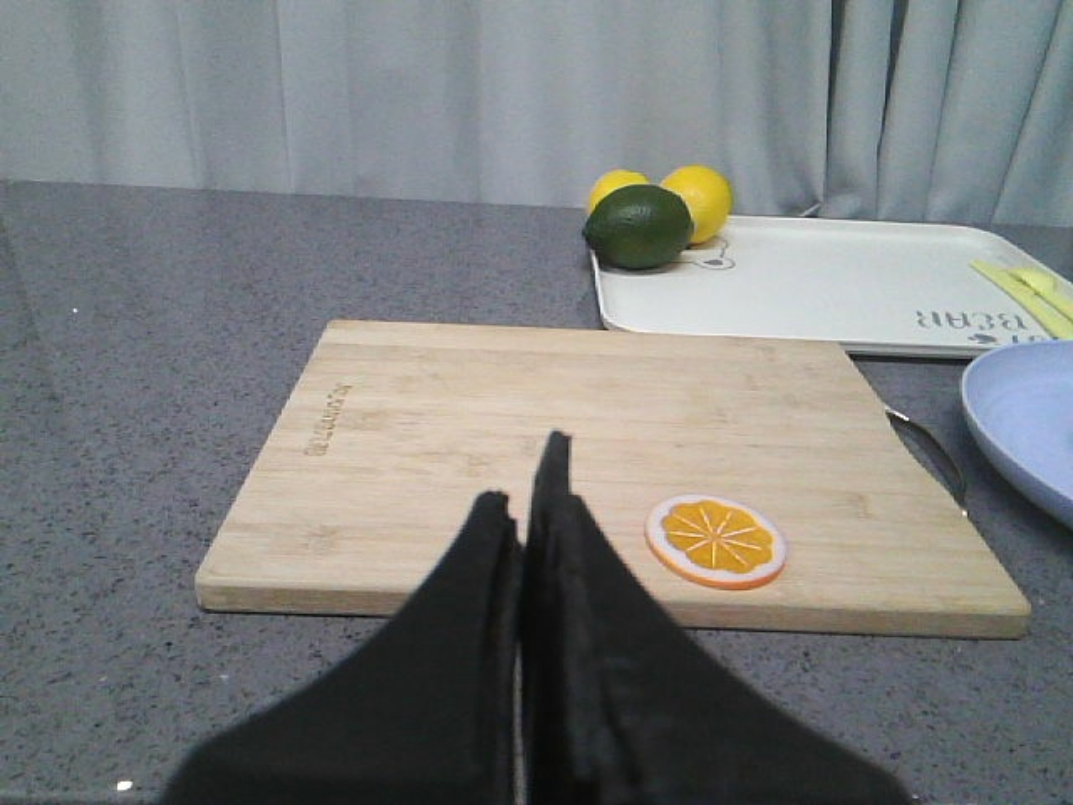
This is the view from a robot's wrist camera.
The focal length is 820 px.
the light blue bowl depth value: 0.492 metres
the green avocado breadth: 0.077 metres
